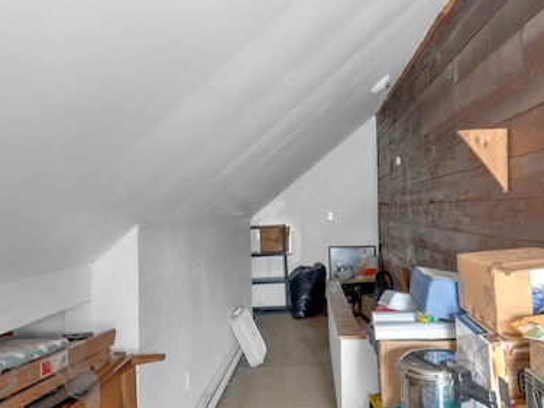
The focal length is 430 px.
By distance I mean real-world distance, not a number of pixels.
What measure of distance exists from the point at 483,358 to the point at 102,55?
1.03 metres

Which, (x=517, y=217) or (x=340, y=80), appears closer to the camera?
(x=517, y=217)

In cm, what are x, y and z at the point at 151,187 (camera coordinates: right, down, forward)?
(-43, -6, 157)

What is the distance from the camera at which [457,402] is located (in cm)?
107

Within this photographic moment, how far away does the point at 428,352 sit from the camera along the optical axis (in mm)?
1271

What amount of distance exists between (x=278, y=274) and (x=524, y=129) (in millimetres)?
4470

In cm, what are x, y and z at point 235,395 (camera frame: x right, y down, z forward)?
(-27, 144, 318)

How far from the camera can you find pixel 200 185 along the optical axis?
6.85 ft

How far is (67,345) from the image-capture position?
1.49m

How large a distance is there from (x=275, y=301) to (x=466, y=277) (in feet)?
14.9

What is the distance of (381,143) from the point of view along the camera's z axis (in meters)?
4.65

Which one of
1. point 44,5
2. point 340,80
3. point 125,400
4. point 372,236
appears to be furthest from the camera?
point 372,236

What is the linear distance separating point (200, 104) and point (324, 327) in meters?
3.97

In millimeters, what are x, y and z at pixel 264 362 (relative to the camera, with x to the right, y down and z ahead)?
(-62, 1419, 3799)

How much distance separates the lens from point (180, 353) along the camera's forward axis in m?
2.41

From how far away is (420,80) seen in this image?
2.70 m

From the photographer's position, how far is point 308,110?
2348mm

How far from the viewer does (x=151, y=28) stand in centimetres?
75

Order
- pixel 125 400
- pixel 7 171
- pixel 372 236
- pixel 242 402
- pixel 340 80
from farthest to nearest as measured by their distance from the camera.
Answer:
pixel 372 236, pixel 242 402, pixel 340 80, pixel 125 400, pixel 7 171

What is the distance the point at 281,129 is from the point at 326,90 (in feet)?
1.00

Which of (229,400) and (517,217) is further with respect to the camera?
(229,400)

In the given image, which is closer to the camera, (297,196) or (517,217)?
(517,217)

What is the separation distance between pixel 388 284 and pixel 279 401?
5.91 feet
